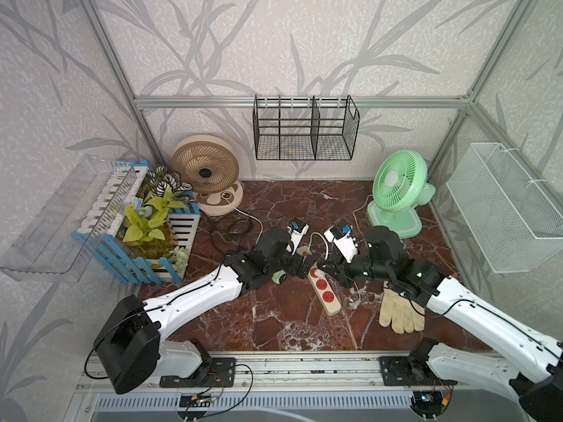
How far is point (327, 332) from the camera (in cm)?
82.0
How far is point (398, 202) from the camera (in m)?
0.858
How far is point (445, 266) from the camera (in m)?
0.964
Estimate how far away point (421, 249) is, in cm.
101.0
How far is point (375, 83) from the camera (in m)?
0.937
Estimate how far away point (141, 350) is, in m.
0.397
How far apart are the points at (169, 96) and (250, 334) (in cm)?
85.0
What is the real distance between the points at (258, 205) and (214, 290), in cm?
65.4
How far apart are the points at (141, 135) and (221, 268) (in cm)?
75.4
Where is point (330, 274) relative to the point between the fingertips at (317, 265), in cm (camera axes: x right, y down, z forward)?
2.7, 1.4, -3.0
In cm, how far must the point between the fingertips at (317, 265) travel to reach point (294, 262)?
6.3
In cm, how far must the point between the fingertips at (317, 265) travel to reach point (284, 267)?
9.0
